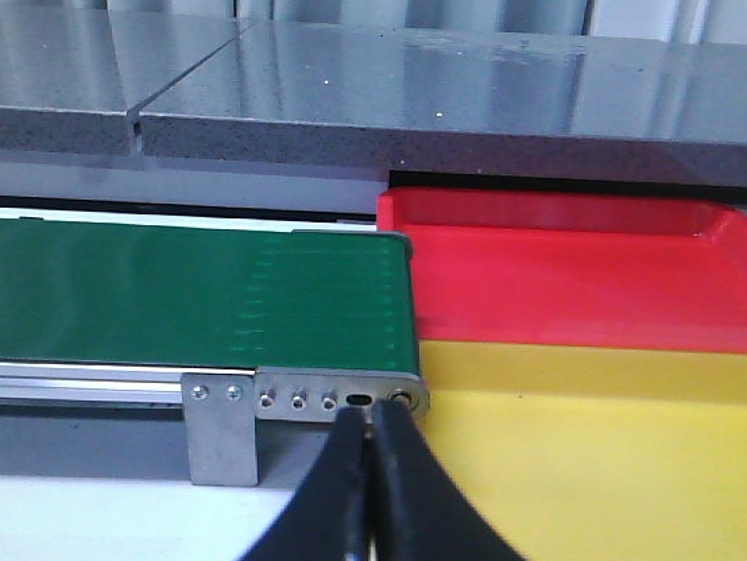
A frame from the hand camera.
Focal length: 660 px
distance left right from fingers to the yellow tray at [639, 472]?
Answer: Close to 13.8 centimeters right.
how much further does the gripper need to advance to be level with the yellow tray
Answer: The yellow tray: 19.4 centimeters.
In the wrist image, what vertical offset does the yellow tray have from the end effector's pointing axis?
Answer: Offset is 14.9 centimeters down.
